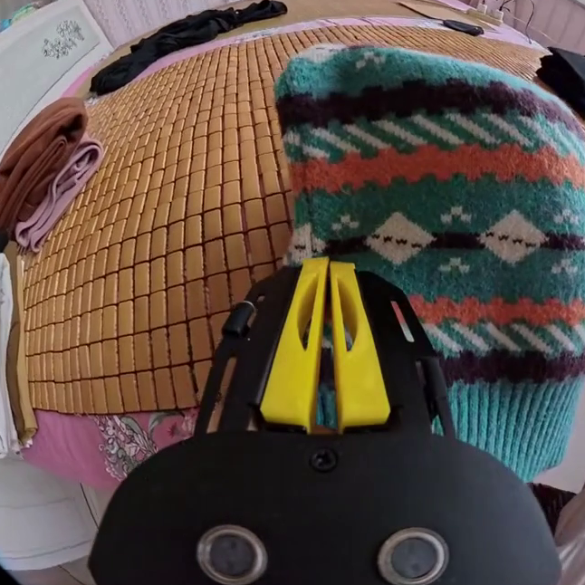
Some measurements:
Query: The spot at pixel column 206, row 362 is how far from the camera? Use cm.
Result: 19.8 cm.
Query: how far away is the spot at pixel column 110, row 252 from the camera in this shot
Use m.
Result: 0.255 m.
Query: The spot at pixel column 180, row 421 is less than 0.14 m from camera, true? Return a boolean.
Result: False
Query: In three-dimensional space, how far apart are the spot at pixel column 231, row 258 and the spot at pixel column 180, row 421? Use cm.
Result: 14.6 cm.
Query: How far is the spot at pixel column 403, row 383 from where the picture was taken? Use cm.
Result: 6.8 cm.
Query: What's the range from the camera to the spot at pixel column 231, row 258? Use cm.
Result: 22.6 cm.
